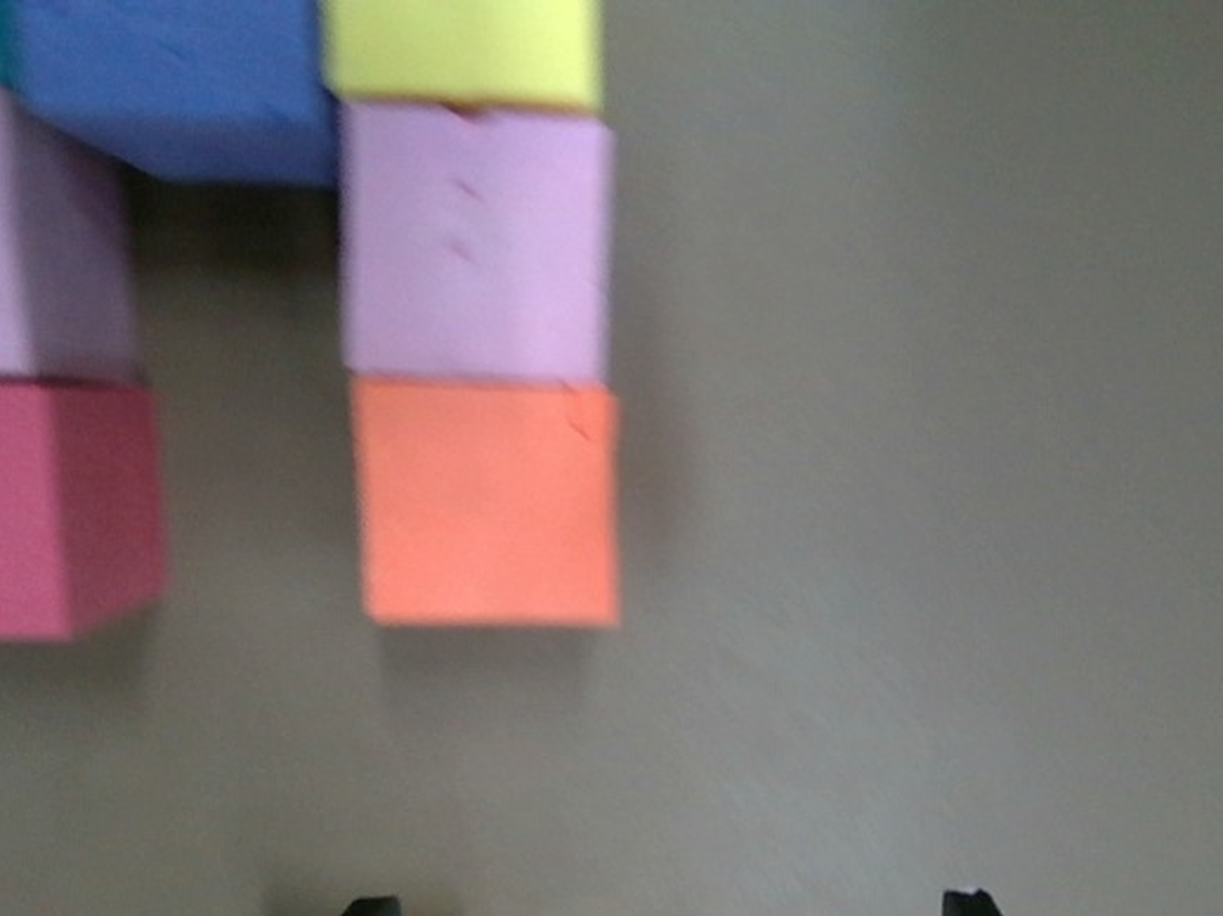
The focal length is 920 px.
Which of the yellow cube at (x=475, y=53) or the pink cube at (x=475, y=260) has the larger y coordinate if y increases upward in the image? The yellow cube.
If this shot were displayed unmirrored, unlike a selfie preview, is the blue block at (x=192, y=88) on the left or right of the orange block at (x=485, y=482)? Left.
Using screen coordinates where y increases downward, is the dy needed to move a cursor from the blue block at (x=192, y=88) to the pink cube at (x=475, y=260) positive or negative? Positive.
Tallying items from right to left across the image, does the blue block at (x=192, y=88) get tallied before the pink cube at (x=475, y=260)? No.
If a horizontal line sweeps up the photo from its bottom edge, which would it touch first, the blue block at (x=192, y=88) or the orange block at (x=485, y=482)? The orange block.
